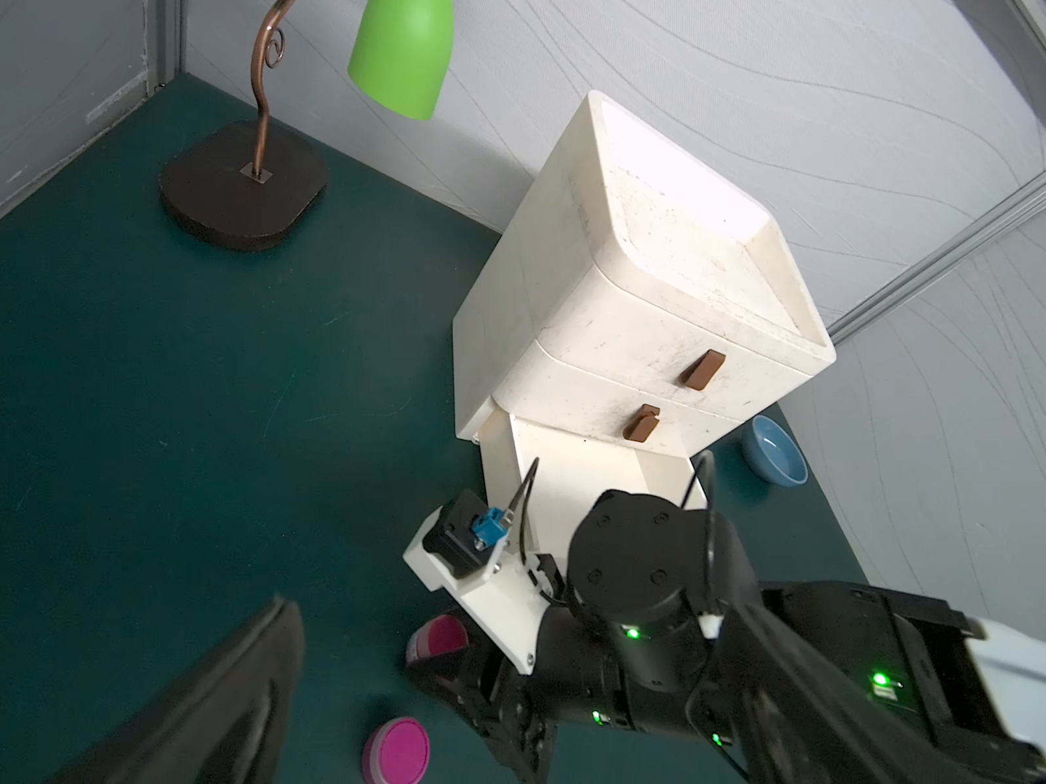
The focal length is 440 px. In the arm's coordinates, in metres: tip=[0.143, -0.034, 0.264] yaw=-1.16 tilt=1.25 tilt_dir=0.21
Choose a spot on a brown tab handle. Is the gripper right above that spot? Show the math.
Brown tab handle: pixel (703, 368)
Where the gripper would land: (298, 739)
Gap right in the image ≈ 0.203 m
Gap up in the image ≈ 0.209 m
Image right, in the arm's axes = (cos(yaw), sin(yaw)) = (cos(-1.16), sin(-1.16)) = (0.399, -0.917)
Image up, in the arm's axes = (-sin(yaw), cos(yaw)) = (0.917, 0.399)
Move = gap right · image right + gap up · image up = 0.203 · (0.399, -0.917) + 0.209 · (0.917, 0.399) = (0.273, -0.103) m
Goal = tip + move = (0.143, -0.034) + (0.273, -0.103) = (0.416, -0.137) m
Length of the move = √(0.273² + (-0.103)²) = 0.292 m
Lined up (within 0.02 m)? 0.292 ≥ 0.02, so no
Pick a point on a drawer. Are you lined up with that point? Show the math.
Drawer: pixel (550, 393)
Where the gripper would land: (298, 739)
Gap right in the image ≈ 0.119 m
Gap up in the image ≈ 0.215 m
Image right, in the arm's axes = (cos(yaw), sin(yaw)) = (cos(-1.16), sin(-1.16)) = (0.399, -0.917)
Image up, in the arm's axes = (-sin(yaw), cos(yaw)) = (0.917, 0.399)
Move = gap right · image right + gap up · image up = 0.119 · (0.399, -0.917) + 0.215 · (0.917, 0.399) = (0.245, -0.023) m
Goal = tip + move = (0.143, -0.034) + (0.245, -0.023) = (0.388, -0.057) m
Length of the move = √(0.245² + (-0.023)²) = 0.246 m
Lined up (within 0.02 m)? 0.246 ≥ 0.02, so no
